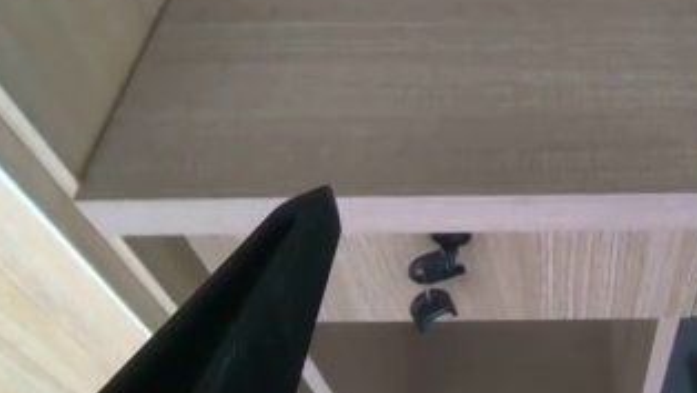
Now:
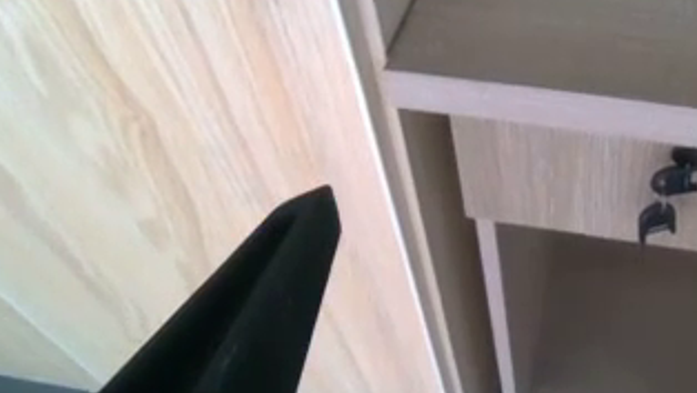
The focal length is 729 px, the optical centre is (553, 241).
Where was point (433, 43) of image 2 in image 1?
[137, 159]
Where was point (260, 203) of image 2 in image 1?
out of view
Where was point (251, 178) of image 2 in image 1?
out of view
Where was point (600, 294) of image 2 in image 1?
[467, 336]
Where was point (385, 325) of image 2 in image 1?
out of view
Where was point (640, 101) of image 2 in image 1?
[368, 195]
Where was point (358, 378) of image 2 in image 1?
out of view
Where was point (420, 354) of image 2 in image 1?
out of view
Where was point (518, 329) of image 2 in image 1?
out of view
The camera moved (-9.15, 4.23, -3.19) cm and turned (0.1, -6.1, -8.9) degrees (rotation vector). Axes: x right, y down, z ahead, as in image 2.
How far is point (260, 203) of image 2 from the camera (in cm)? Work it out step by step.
Match in image 1: out of view, so can't triangulate
Depth ≈ 49.6 cm
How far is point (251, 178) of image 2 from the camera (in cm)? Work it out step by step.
Match in image 1: out of view, so can't triangulate
Depth ≈ 47.6 cm
